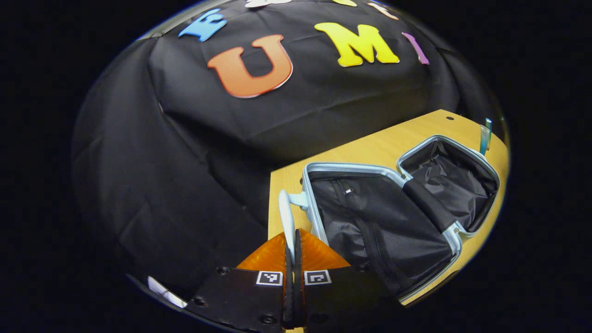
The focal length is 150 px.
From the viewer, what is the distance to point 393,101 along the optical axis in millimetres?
467

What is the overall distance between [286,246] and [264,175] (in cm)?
52.1

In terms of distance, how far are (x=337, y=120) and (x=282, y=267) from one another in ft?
1.781

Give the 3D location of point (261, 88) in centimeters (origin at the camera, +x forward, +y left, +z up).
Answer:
(42.4, 11.5, 31.3)

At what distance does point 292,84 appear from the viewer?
0.430m

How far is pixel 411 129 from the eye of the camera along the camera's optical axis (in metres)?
0.493

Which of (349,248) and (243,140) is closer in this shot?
(349,248)

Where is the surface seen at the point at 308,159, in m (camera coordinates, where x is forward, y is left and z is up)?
(0.570, -0.051, 0.040)

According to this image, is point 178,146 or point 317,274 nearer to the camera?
point 317,274

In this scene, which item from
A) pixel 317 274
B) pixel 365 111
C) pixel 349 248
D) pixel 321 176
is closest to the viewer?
pixel 317 274

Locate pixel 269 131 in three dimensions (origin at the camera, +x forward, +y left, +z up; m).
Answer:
(0.505, 0.091, 0.152)

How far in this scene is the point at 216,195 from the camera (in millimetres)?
506

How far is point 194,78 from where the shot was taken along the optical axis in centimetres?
33.8

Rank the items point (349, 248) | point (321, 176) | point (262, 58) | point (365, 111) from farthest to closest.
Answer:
1. point (365, 111)
2. point (262, 58)
3. point (321, 176)
4. point (349, 248)

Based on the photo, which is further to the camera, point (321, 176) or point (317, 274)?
point (321, 176)

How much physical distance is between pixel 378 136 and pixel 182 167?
779 mm

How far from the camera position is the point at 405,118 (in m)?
0.516

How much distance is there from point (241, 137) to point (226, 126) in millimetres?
74

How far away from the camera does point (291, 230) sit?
0.390ft

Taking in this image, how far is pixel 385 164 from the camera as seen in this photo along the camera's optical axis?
0.391 meters

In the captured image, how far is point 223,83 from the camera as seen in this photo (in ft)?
1.283

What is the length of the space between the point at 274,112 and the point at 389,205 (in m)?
0.462

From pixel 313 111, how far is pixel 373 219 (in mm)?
434
